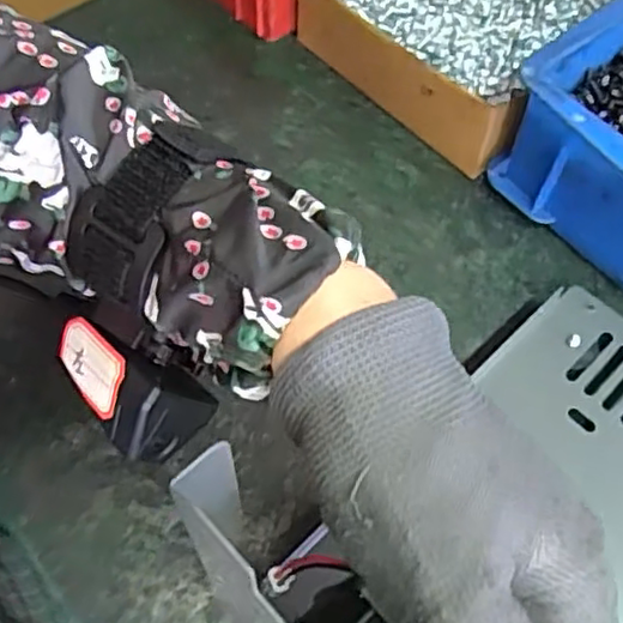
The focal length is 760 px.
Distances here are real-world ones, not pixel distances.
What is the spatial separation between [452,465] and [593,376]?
211 mm

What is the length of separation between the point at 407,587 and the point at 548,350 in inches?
8.59

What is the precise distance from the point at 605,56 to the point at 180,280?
29.9 cm

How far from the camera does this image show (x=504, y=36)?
44.0 cm

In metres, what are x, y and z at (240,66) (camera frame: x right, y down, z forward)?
(-0.047, -0.162, 0.486)

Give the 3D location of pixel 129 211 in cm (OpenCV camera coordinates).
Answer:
(-5.4, -3.0, 22.2)

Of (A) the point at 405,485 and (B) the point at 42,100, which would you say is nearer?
(A) the point at 405,485

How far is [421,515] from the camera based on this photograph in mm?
170

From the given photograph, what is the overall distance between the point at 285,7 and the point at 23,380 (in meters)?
0.28

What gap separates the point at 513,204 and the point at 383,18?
0.439 ft

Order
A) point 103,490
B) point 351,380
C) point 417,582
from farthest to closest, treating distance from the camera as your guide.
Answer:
point 103,490 → point 351,380 → point 417,582

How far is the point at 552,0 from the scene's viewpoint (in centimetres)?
48.5

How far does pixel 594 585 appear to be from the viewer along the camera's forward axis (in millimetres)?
184

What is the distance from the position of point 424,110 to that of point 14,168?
0.26 metres

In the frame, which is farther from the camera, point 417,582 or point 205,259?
point 205,259

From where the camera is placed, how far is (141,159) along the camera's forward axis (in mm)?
227

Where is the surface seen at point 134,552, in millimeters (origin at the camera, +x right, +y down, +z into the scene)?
(-74, 100, 324)

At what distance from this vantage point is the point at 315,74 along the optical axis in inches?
18.66

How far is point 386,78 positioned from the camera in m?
0.43

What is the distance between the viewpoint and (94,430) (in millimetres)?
353

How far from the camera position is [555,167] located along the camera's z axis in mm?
372

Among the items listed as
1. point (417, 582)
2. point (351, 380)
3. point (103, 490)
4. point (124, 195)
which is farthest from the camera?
point (103, 490)
